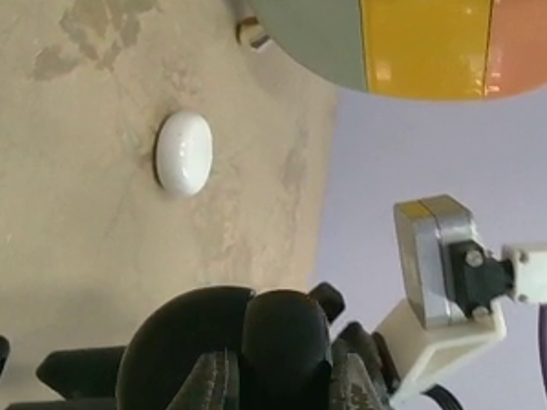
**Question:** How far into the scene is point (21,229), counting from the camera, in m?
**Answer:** 0.302 m

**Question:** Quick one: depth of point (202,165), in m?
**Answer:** 0.428 m

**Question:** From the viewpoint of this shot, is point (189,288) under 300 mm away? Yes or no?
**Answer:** no

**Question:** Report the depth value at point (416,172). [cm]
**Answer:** 85.3 cm

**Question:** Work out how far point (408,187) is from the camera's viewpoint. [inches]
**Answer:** 33.6 in

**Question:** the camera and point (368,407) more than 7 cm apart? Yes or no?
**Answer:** yes

